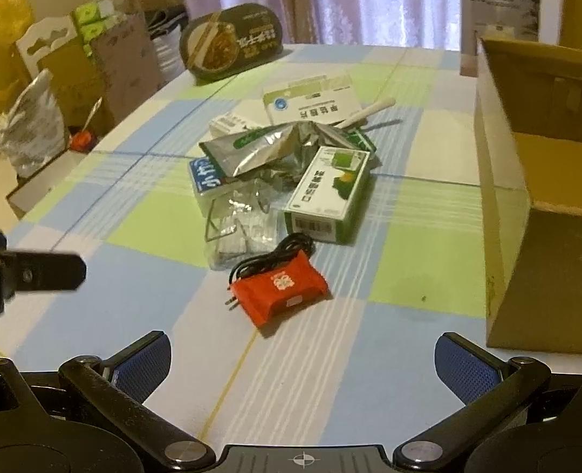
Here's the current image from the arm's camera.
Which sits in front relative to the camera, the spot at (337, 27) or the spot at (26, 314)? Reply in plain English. From the camera's viewpoint, the closer of the spot at (337, 27) and the spot at (26, 314) is the spot at (26, 314).
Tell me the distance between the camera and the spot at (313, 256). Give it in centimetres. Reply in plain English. In camera coordinates, the spot at (313, 256) has a depth of 35.9 cm.
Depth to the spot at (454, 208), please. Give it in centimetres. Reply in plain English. In camera coordinates, the spot at (454, 208) has a depth of 37.8 cm.
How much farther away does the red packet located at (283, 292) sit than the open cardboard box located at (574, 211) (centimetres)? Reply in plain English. Compared with the open cardboard box located at (574, 211), the red packet located at (283, 292) is farther from the lens by 13.8 cm.
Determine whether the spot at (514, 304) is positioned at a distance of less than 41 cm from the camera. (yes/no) yes
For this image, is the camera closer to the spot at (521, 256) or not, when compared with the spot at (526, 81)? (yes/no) yes
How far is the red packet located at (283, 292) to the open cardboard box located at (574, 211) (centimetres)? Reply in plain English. distance from the red packet located at (283, 292) to the open cardboard box located at (574, 211) is roughly 21.2 cm
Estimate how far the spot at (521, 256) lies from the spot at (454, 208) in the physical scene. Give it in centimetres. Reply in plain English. distance from the spot at (454, 208) to the spot at (521, 256) is roughly 18.7 cm
